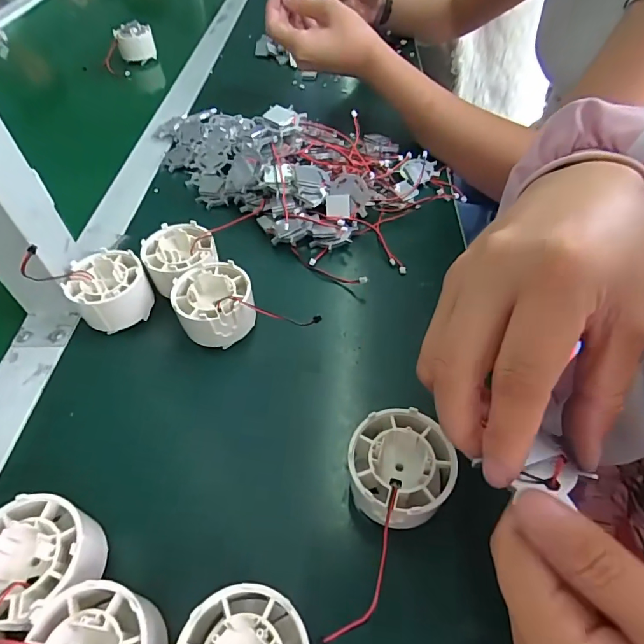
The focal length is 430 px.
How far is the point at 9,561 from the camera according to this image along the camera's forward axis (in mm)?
198

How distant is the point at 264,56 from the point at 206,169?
0.34m

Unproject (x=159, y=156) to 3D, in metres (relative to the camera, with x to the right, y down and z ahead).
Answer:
(-0.177, -0.179, 0.469)

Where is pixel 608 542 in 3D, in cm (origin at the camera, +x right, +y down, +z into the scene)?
(8.6, 6.6, 12.9)

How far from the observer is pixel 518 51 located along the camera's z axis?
80.0 cm

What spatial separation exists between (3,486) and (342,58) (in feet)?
1.49

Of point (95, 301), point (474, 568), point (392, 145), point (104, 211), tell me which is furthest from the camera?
point (392, 145)

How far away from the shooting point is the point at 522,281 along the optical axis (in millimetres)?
140

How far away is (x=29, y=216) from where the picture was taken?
275 millimetres

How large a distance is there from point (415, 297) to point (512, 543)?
20.5cm

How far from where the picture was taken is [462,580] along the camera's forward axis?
21.2cm

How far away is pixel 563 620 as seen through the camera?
125 mm

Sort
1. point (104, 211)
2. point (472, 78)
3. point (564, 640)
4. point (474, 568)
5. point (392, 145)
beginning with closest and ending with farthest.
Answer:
point (564, 640) < point (474, 568) < point (104, 211) < point (392, 145) < point (472, 78)

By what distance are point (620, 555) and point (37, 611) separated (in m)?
0.21

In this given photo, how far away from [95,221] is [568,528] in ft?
1.37

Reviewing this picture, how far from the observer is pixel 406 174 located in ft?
1.36

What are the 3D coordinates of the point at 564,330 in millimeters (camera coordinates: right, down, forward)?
(77, 3, 136)

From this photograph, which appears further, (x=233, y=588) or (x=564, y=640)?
(x=233, y=588)

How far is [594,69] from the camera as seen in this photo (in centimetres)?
37.6

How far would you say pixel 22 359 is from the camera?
0.30 meters

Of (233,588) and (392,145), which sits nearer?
(233,588)

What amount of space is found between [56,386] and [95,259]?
0.307ft
